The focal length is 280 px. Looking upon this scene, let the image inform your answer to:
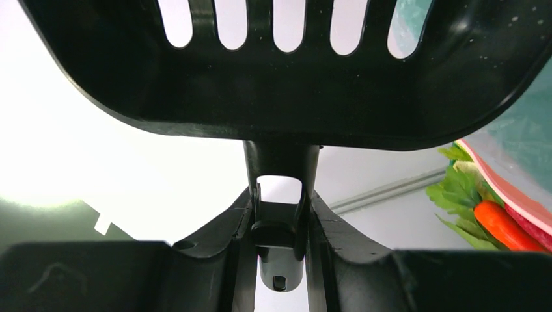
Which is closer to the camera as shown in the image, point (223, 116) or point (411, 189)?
point (223, 116)

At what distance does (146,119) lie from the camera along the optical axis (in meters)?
0.071

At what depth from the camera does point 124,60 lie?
0.074 meters

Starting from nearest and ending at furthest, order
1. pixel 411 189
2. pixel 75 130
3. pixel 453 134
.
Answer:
1. pixel 453 134
2. pixel 75 130
3. pixel 411 189

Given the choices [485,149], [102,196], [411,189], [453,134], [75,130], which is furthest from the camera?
[411,189]

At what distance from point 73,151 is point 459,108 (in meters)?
0.710

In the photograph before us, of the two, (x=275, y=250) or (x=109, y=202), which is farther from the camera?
(x=109, y=202)

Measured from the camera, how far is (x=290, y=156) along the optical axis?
0.078m

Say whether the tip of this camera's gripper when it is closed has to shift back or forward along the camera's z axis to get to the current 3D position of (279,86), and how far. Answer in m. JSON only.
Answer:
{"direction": "back", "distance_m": 0.072}

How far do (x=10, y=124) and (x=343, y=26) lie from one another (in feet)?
2.135

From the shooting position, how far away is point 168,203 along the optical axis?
2.370ft

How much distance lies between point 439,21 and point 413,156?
71.9 cm

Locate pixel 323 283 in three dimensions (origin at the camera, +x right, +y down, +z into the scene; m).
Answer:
(0.011, 0.032, 0.070)

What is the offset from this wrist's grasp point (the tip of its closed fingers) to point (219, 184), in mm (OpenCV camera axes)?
(-149, 50, 539)

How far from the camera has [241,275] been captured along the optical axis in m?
0.077

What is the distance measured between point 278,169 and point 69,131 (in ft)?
2.084

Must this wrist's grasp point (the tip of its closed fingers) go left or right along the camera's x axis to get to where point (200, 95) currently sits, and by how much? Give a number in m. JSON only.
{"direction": "left", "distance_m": 0.022}

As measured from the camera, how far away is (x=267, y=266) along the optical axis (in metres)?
0.115

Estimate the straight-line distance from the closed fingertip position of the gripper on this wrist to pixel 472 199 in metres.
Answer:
0.516

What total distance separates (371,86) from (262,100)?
3.0cm

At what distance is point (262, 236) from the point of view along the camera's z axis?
98 mm

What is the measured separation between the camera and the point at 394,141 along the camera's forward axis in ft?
0.218

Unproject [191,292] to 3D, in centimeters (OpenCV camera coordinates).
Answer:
(-1.5, 2.3, 4.7)

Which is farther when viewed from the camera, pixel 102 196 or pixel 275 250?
pixel 102 196

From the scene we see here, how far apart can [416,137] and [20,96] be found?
668mm

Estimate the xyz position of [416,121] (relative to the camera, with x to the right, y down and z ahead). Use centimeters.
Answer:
(3.3, -0.8, 6.8)

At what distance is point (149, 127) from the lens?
72 mm
